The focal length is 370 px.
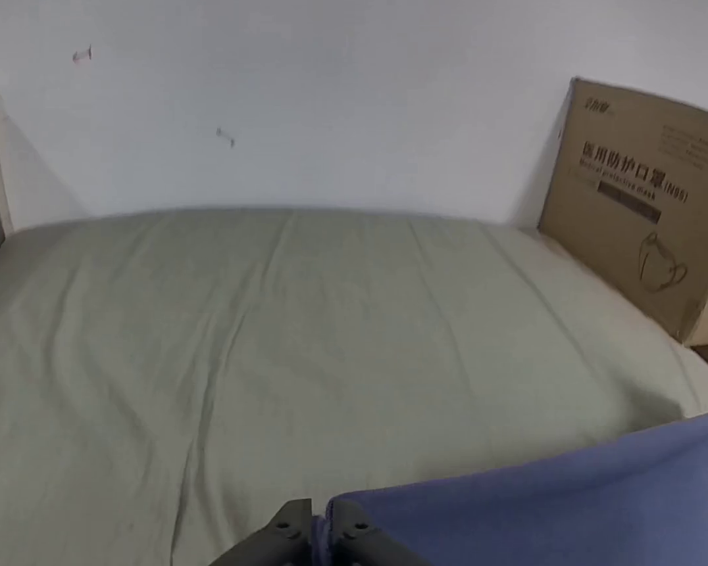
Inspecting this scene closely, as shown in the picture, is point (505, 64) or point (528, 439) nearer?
point (528, 439)

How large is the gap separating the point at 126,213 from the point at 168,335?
0.55 meters

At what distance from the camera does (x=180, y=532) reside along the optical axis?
0.20 metres

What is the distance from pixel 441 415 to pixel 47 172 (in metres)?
0.97

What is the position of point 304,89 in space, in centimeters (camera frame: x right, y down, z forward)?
(-10.2, -44.6, 78.4)

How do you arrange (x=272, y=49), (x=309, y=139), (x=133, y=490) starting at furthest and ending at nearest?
(x=309, y=139), (x=272, y=49), (x=133, y=490)

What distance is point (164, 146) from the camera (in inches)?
29.68

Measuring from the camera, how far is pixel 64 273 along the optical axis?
50.9 centimetres

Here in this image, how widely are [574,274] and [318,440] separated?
30.17 inches

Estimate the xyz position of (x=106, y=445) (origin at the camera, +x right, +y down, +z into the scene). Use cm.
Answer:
(-21.6, 13.5, 25.5)

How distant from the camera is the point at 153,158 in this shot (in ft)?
2.49

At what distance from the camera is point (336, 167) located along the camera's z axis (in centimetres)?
89.0

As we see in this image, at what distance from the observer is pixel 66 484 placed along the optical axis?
210 millimetres

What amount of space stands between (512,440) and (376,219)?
0.64 metres

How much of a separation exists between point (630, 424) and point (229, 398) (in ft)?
1.57

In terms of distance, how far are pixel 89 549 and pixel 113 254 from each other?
538 millimetres

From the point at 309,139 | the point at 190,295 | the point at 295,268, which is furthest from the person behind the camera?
the point at 309,139

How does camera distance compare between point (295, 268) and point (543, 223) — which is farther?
point (543, 223)

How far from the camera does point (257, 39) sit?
0.70 m

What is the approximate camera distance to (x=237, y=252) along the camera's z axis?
2.054 feet

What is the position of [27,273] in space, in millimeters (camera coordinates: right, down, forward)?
(-576, -43, 500)

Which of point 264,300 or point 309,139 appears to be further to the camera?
point 309,139

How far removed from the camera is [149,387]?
1.070 feet
